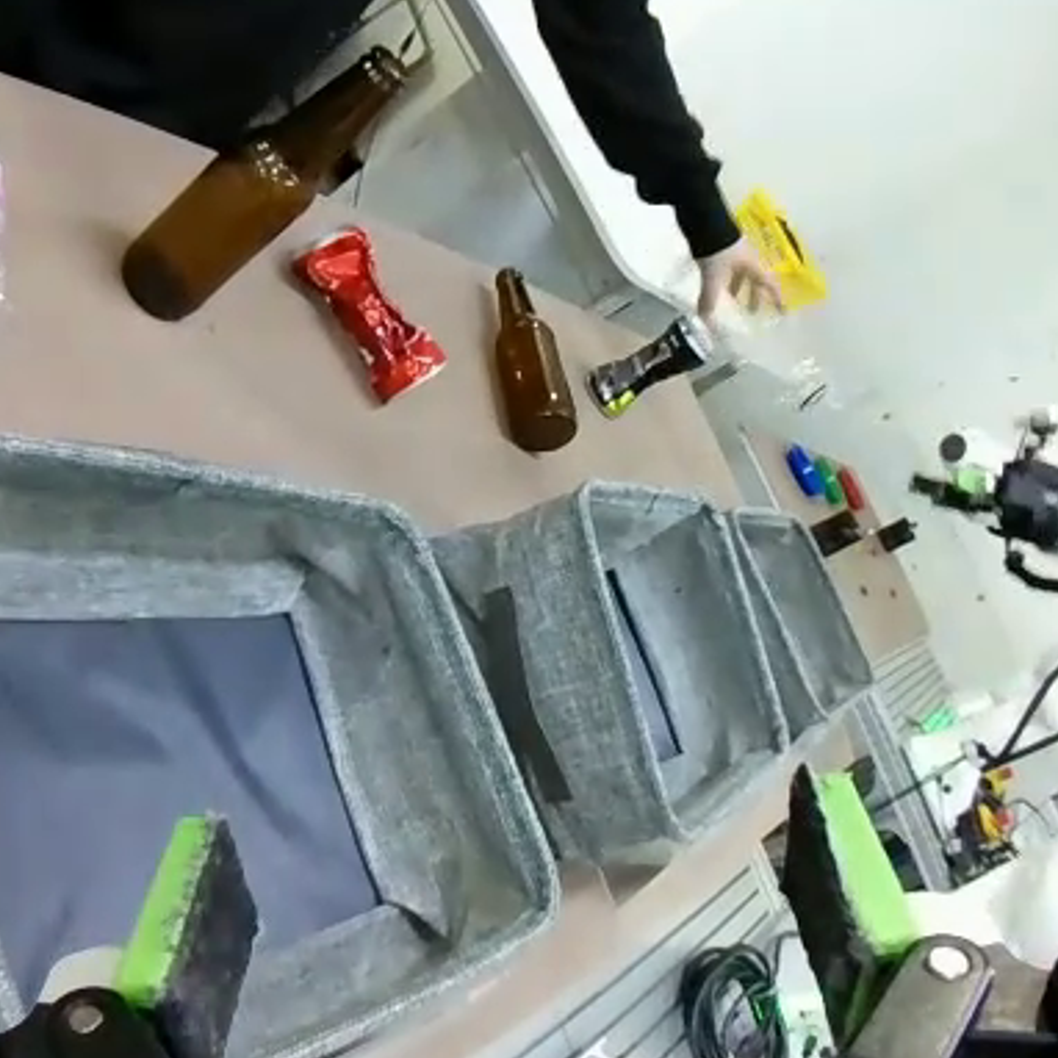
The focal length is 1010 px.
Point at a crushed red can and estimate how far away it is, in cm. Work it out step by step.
Pixel: (400, 350)
Edges: (321, 239), (415, 382)
Apparent size = √((415 - 321)² + (382 - 239)²) = 171 px
True size ≈ 11.7 cm
Depth = focal length · true size / apparent size = 1010 · 11.7 / 171 = 69.1 cm
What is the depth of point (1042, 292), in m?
3.110
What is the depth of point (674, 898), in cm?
68.5
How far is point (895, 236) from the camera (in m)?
3.412
